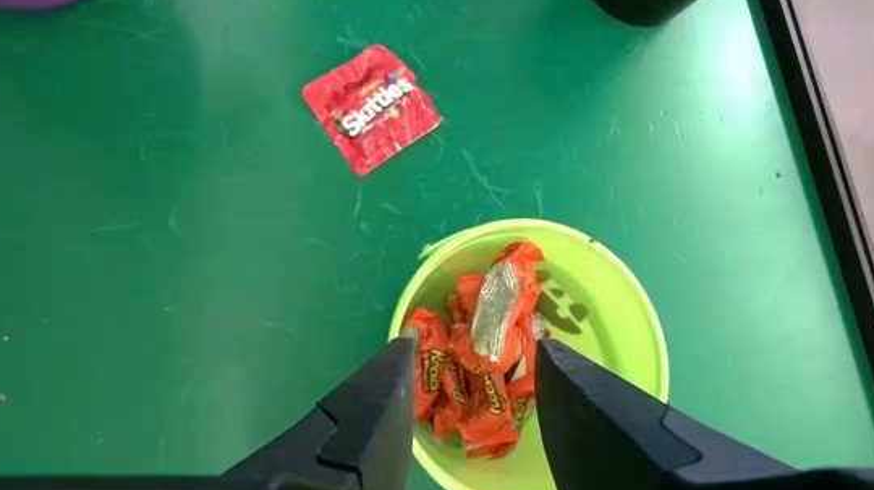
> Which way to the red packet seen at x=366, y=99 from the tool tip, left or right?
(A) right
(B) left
B
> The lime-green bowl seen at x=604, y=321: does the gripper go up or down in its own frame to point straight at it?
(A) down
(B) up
A
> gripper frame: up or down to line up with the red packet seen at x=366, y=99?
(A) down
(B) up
B
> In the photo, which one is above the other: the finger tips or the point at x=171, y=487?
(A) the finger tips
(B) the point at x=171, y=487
A
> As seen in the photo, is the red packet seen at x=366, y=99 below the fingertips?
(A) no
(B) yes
A
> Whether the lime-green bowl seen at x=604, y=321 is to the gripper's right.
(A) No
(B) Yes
B
